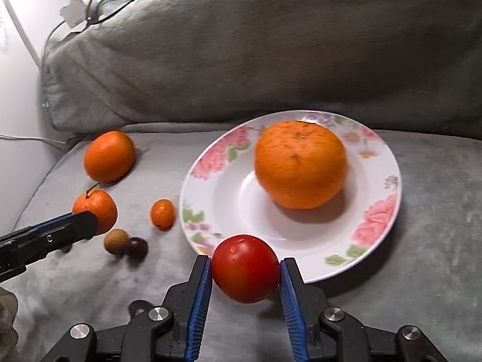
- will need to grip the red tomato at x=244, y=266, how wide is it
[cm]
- 2.8 cm.
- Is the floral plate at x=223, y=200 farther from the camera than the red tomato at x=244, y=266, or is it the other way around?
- The floral plate.
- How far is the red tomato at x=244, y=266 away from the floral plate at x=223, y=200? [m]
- 0.129 m.
